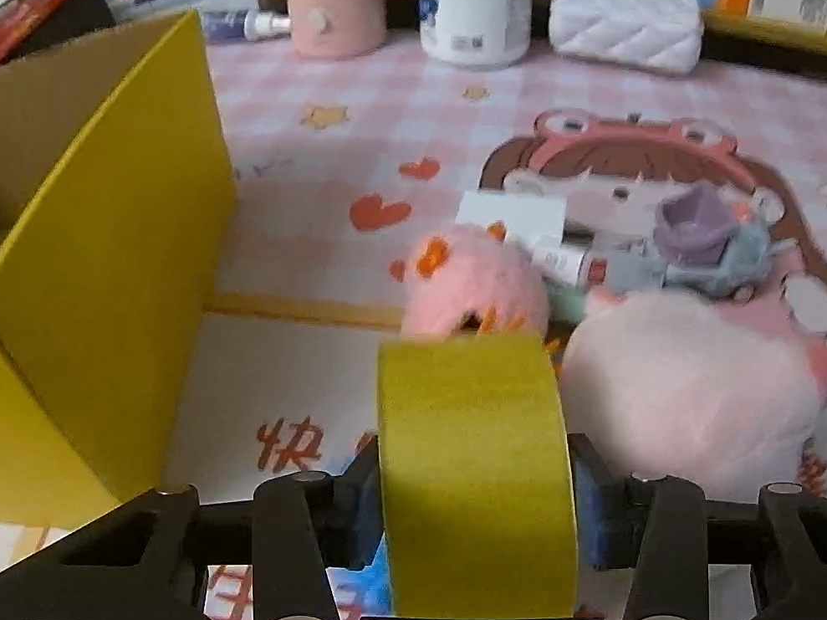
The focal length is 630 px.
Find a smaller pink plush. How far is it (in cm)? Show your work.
Position in the image: (474, 282)
Edges: (403, 281), (543, 281)
Apparent span = 543 - 403 = 140 px
Actual span ~ 5.3 cm
Distance = focal length * actual span / apparent span = 630 * 5.3 / 140 = 23.9 cm
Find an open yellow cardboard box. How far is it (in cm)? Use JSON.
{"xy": [22, 257], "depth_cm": 13.4}
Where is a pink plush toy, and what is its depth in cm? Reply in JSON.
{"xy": [690, 391], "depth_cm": 15.5}
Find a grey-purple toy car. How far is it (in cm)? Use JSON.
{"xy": [708, 248], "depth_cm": 26.7}
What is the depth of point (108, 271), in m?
0.186
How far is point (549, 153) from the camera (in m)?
0.385
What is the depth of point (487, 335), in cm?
16.1
